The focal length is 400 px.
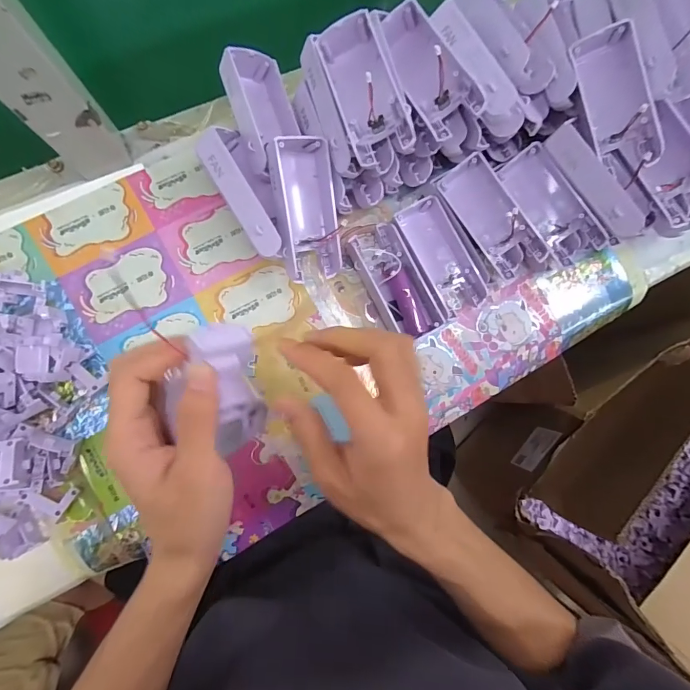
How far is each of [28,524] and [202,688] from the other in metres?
0.185

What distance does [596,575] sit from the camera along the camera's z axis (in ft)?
1.823

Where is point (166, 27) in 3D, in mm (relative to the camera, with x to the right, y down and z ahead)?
(-262, -465, 584)

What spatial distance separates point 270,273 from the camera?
36.5 cm

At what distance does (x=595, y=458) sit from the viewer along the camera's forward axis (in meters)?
0.664

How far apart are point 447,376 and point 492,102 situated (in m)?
0.228

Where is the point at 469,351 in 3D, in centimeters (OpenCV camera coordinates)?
(12.0, 0.6, 38.4)

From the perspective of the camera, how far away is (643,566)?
845 mm

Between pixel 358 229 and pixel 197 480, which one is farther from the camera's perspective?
pixel 358 229

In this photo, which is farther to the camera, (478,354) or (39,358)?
(478,354)

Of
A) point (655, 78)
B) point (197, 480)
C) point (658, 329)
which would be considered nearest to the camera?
point (197, 480)

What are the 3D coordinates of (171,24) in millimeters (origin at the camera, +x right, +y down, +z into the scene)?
(-253, -468, 582)

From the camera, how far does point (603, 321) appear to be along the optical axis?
416 millimetres

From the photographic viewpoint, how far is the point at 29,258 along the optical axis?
337 millimetres

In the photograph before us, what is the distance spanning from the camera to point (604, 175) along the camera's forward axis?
12.83 inches

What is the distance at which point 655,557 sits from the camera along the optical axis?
838 millimetres

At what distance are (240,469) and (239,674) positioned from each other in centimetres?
14.2

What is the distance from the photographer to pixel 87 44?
561 millimetres

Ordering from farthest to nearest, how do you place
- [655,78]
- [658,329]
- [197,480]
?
1. [658,329]
2. [655,78]
3. [197,480]

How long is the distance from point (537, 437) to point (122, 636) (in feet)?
2.581

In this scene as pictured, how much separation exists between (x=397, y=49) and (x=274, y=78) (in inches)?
4.24

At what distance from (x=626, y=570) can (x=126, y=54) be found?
132.3 cm

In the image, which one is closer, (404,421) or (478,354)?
(404,421)
